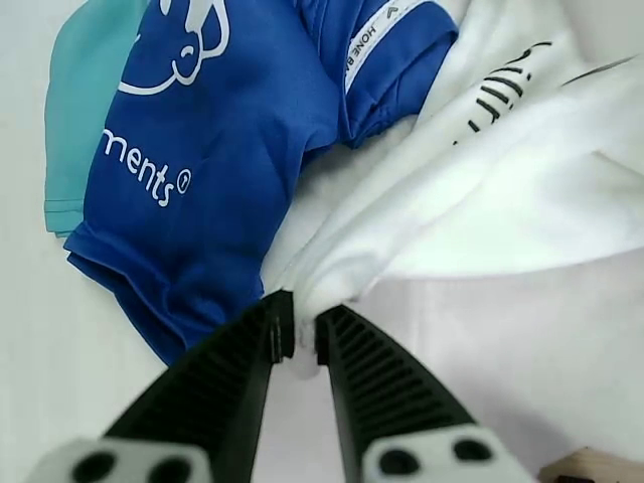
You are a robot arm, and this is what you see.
> what depth is the spot at column 144, row 37 at
Give it in mm. Format: JSON
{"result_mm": 225}
> what depth is the spot at column 263, row 431 at
Give it in mm. Format: JSON
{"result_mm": 255}
> what depth is the spot at column 170, row 226 at
Give it in mm. Format: JSON
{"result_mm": 229}
> what depth is the spot at column 616, row 78 at
Give it in mm. Format: JSON
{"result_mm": 163}
> what depth is the spot at column 518, row 104 at
Give it in mm. Format: JSON
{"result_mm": 176}
